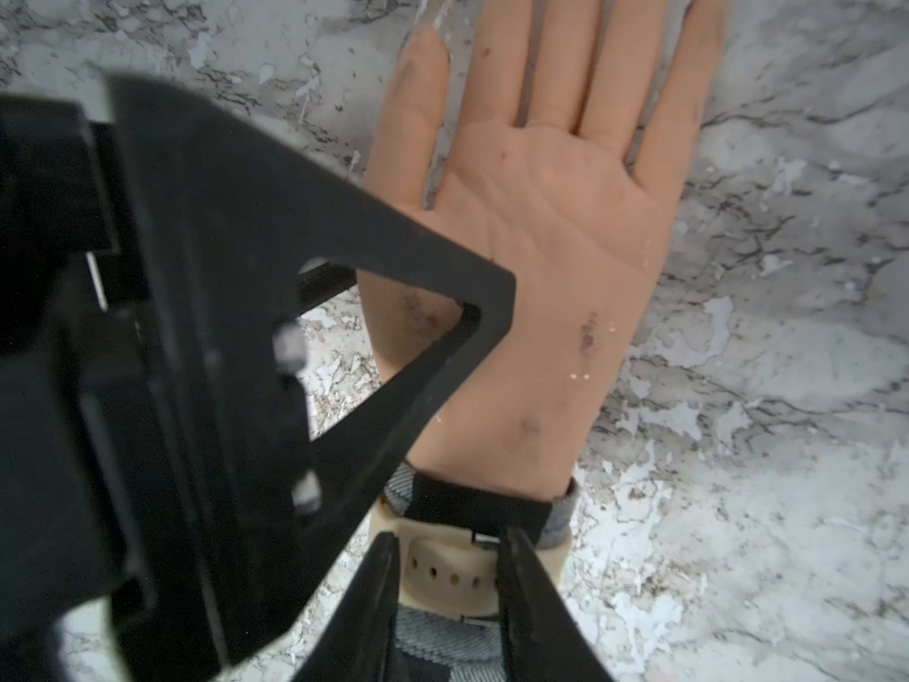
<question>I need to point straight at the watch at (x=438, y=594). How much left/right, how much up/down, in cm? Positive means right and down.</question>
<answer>[0.0, 0.8]</answer>
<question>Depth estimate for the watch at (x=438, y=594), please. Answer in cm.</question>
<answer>9.6</answer>
